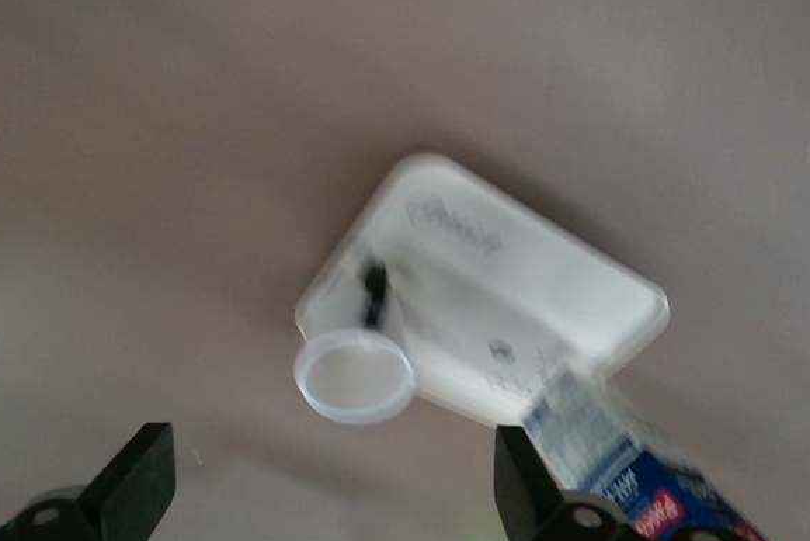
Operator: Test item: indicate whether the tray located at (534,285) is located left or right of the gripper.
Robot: right
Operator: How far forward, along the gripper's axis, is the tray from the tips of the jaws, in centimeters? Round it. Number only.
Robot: 34
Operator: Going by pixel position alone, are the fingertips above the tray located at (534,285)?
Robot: no
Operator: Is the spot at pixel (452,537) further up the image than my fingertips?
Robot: no
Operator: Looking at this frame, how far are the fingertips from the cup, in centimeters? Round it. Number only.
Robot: 30
